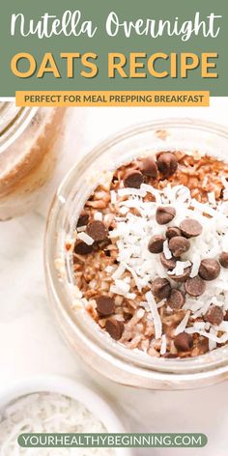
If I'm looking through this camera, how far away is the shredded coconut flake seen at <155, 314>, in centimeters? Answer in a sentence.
The range from the camera to the shredded coconut flake seen at <155, 314> is 43.1 cm.
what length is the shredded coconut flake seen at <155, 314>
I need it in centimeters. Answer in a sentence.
Lengthwise, the shredded coconut flake seen at <155, 314> comes in at around 1.7 cm.
